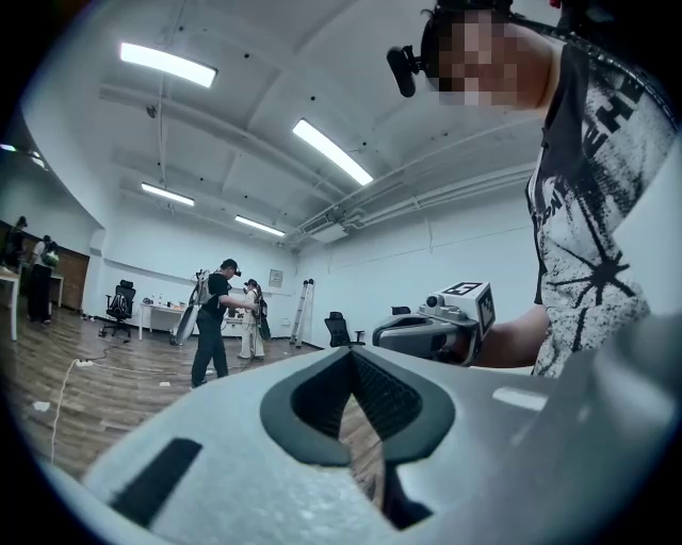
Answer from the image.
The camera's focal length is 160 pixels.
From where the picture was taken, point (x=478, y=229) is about 2116 mm away.
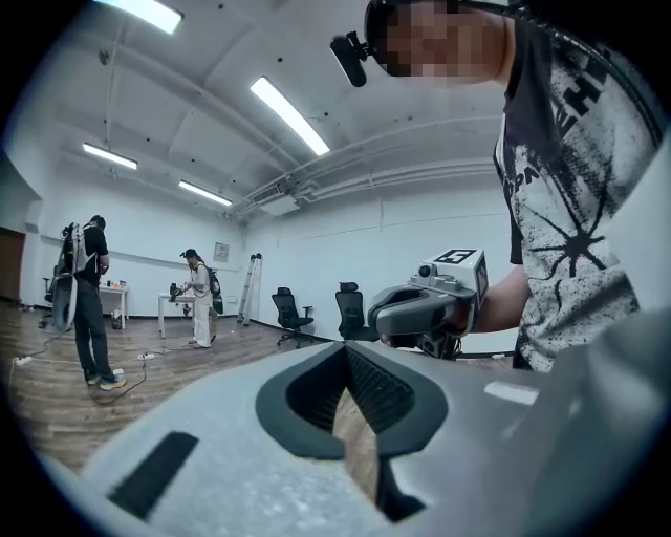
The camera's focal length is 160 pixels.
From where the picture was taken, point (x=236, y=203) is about 3596 mm away.
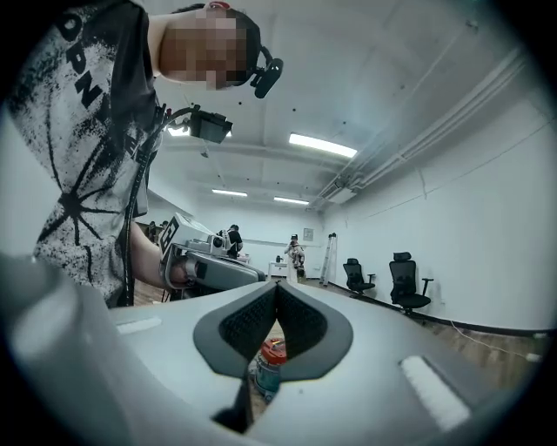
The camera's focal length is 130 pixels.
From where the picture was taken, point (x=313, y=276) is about 5609 mm away.
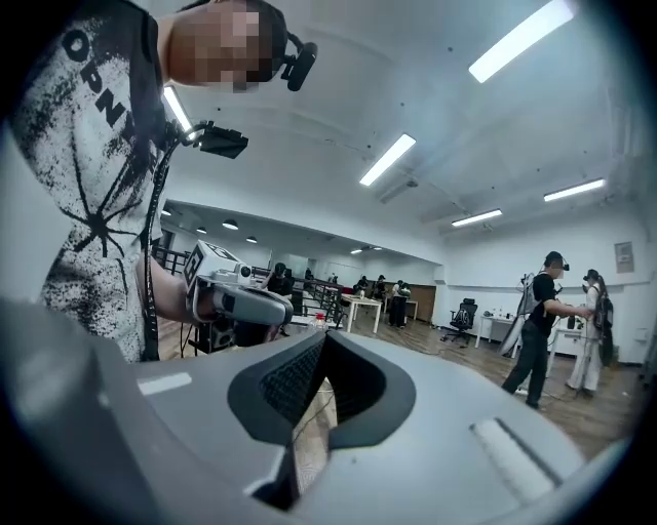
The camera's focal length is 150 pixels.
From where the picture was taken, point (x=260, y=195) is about 3726 mm away.
